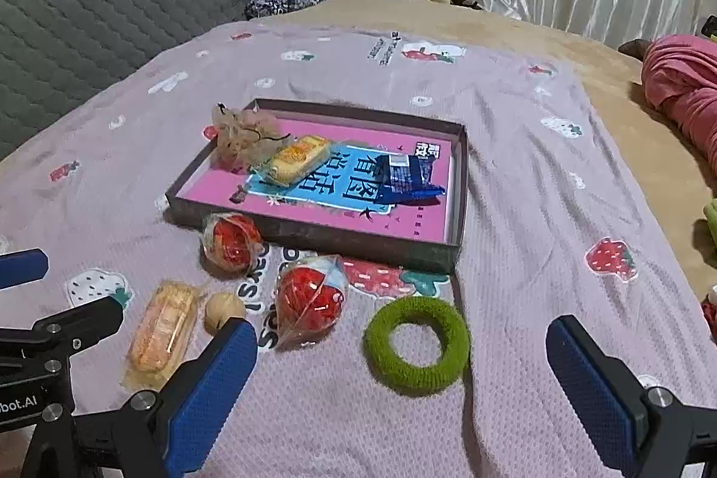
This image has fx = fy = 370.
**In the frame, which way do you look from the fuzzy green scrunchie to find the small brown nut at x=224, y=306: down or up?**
Up.

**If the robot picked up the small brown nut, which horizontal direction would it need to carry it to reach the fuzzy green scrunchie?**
Right.

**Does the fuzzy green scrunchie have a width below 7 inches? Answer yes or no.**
Yes.

